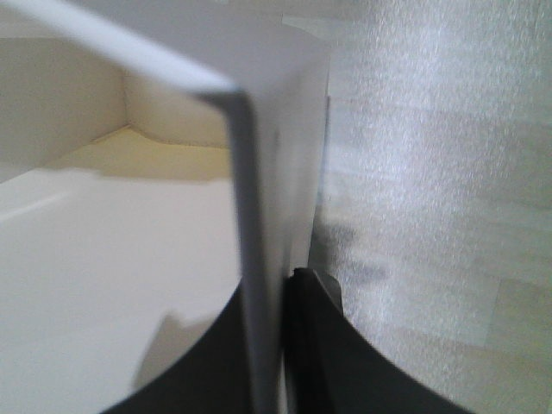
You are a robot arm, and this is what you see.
Can you see whether the spot at pixel (181, 140) or the spot at pixel (30, 316) is farther from the camera?

The spot at pixel (181, 140)

Can you see whether the spot at pixel (192, 335) or the spot at pixel (139, 376) is farther from the camera?

The spot at pixel (192, 335)

Can you see whether the spot at pixel (253, 285) or the spot at pixel (30, 302) is farther from the camera?

The spot at pixel (30, 302)

I'd like the distance from the camera to the spot at pixel (259, 150).

0.063 meters

what's the real distance the spot at pixel (30, 302) to the spot at pixel (181, 140)

0.368 meters

Find the distance between the spot at pixel (30, 316) and the spot at pixel (259, 150).

0.238 meters

